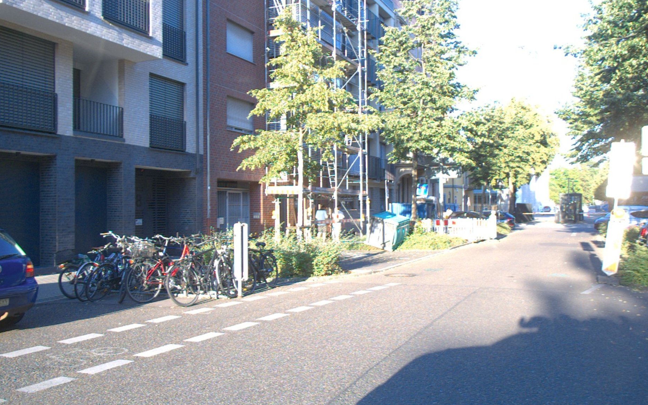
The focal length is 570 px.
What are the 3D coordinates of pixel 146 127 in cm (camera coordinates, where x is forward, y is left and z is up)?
(1735, 542, 219)

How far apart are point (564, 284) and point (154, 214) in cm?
1431

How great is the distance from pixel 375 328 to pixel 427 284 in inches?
186

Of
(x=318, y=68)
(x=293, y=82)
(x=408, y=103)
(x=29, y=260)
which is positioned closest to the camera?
(x=29, y=260)

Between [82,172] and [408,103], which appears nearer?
[82,172]

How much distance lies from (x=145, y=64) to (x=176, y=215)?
5.26 meters

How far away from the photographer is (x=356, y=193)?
27773 millimetres

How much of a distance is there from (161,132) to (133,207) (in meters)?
2.70

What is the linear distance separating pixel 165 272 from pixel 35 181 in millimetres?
6509

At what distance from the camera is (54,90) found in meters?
14.5

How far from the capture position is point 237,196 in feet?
79.2

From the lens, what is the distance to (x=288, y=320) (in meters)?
8.07

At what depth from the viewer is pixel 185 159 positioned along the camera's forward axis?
1900cm

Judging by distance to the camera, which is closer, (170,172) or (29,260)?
(29,260)

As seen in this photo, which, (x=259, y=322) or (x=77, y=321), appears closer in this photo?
(x=259, y=322)

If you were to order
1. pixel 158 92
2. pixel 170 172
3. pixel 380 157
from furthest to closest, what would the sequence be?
1. pixel 380 157
2. pixel 170 172
3. pixel 158 92

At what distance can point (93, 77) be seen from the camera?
1711cm

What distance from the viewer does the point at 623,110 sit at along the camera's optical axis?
20.4 metres

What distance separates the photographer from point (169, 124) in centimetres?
1845

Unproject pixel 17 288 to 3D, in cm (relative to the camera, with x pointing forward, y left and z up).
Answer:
(752, 406, -108)

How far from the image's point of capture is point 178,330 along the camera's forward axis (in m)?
7.74

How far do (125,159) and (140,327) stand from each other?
962 cm

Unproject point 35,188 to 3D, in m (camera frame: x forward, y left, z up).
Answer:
(14.51, 7.38, 0.34)
